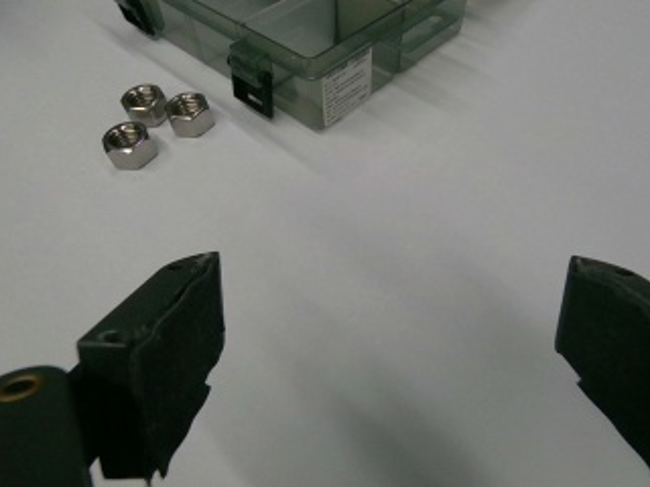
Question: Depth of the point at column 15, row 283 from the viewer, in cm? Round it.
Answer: 18 centimeters.

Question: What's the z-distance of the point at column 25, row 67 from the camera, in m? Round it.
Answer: 0.28 meters.

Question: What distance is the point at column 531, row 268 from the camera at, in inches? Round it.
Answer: 7 inches.

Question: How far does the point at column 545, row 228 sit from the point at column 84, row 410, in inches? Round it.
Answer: 7 inches.

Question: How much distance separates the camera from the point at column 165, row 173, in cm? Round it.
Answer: 21 centimeters.

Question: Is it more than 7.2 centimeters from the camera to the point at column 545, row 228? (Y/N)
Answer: Y.

